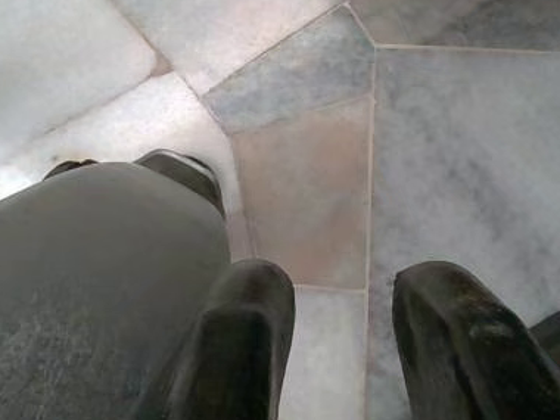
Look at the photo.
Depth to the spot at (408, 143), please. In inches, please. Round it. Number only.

24

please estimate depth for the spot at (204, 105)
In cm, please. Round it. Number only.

59

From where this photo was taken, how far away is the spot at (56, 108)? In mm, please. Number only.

581

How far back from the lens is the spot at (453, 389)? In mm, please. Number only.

68

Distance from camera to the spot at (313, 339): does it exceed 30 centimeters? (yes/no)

Yes.

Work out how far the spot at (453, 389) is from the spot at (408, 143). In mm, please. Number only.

568

